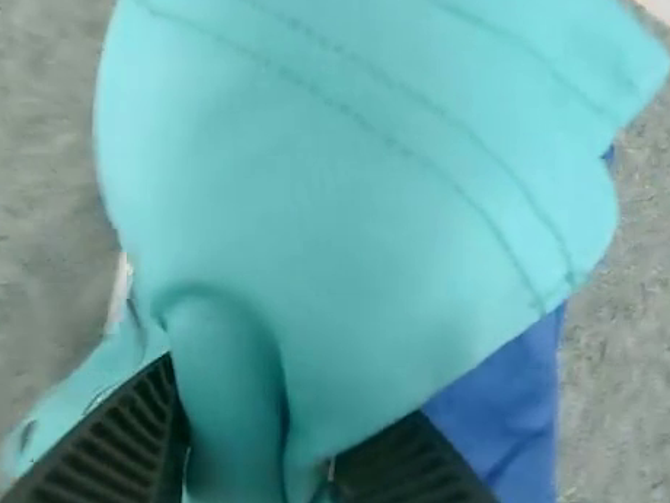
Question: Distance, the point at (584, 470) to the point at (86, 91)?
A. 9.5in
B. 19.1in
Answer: A

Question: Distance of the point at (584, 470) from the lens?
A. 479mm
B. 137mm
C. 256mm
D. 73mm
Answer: C

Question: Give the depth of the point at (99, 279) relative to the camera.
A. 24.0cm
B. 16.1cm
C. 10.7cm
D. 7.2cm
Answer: A

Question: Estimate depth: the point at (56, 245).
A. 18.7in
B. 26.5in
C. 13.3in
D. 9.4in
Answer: D

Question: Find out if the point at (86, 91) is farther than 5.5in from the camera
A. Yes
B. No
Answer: A

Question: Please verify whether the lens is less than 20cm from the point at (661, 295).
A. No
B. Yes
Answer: A

